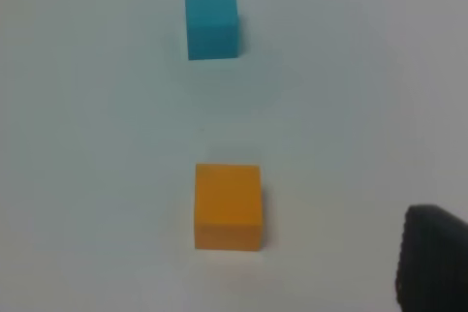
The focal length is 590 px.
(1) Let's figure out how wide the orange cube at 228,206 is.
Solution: 1.6 in
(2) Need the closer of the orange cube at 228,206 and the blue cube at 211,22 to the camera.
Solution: the orange cube
